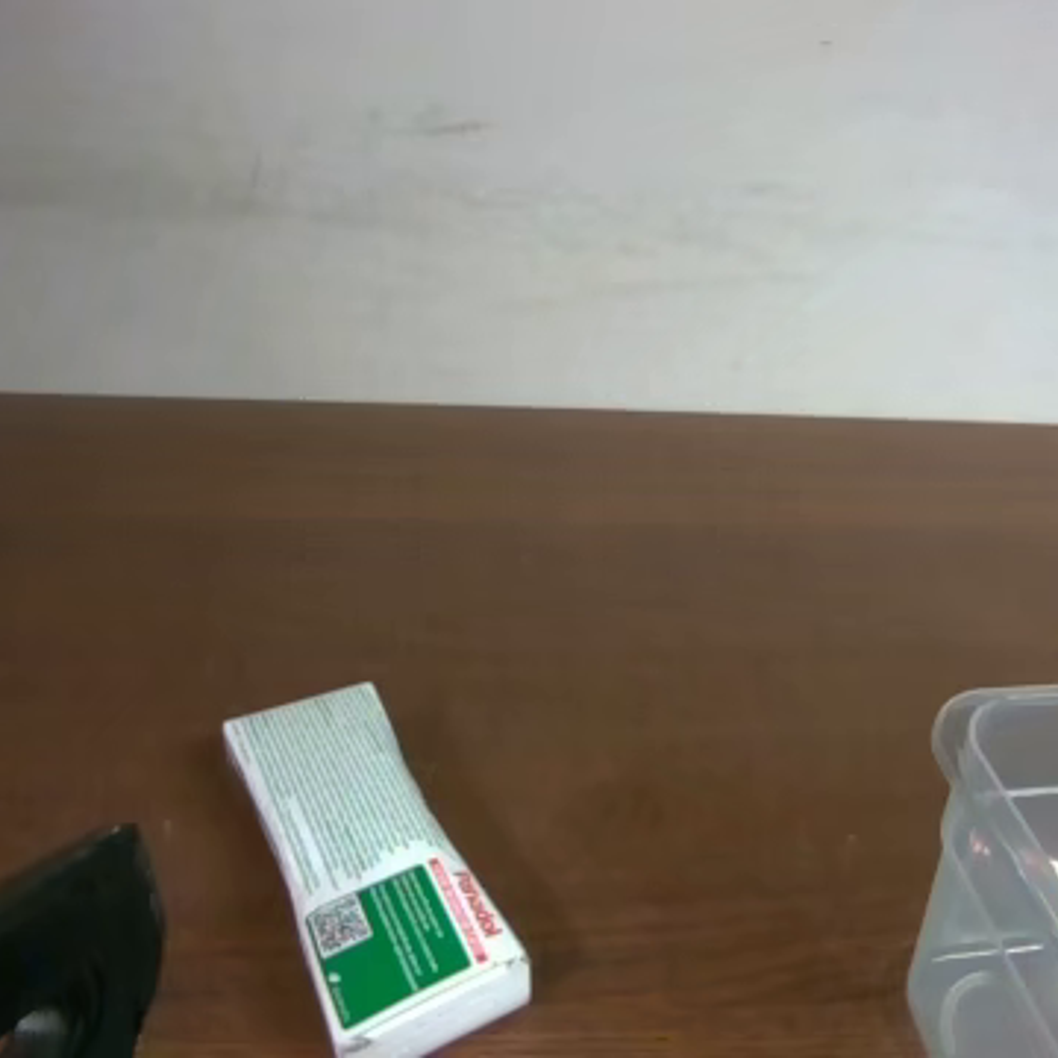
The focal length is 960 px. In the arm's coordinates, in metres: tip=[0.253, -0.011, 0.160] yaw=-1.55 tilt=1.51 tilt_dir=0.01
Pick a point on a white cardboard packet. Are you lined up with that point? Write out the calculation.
White cardboard packet: at (407, 938)
Where the gripper would land if lowered straight down: below the picture
Offset right in the picture: about -0.047 m
Offset up in the picture: about 0.096 m
Picture right, in the arm's axes = (cos(yaw), sin(yaw)) = (cos(-1.55), sin(-1.55)) = (0.021, -1.000)
Picture up, in the arm's axes = (-sin(yaw), cos(yaw)) = (1.000, 0.021)
Move = offset right * picture right + offset up * picture up = -0.047 * (0.021, -1.000) + 0.096 * (1.000, 0.021) = (0.095, 0.049) m
Goal = tip + move = (0.253, -0.011) + (0.095, 0.049) = (0.348, 0.038) m
Length of the move = sqrt(0.095^2 + 0.049^2) = 0.107 m
Lined up (within 0.02 m)? 0.107 >= 0.02, so no
